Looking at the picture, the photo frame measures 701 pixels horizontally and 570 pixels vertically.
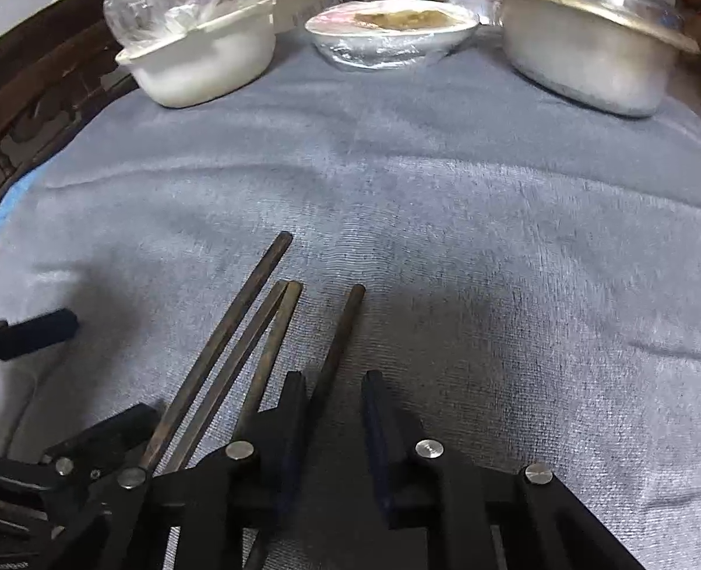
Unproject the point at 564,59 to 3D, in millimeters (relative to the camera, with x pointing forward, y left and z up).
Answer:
(204, -172, 178)

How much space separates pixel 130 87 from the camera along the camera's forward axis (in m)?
0.426

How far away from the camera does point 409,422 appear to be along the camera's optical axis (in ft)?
0.300

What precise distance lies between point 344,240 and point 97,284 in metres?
0.150

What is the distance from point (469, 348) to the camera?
130mm

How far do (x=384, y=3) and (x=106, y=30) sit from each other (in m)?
0.409

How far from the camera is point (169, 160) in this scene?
0.787 ft

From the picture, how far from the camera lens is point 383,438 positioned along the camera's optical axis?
8.3 cm

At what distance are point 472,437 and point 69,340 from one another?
20.7cm

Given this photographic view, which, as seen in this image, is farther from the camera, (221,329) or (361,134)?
(361,134)

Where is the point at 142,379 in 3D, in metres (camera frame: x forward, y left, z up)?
(0.137, 0.093, -0.043)

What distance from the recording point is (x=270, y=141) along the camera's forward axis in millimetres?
229

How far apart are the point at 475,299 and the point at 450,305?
0.037 ft

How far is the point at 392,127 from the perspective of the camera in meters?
0.219

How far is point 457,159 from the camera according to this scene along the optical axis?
7.63 inches

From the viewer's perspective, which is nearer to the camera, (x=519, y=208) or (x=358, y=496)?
(x=358, y=496)

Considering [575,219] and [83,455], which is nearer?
[83,455]

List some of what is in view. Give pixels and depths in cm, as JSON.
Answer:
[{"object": "chopsticks", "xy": [222, 340], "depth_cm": 14.4}]
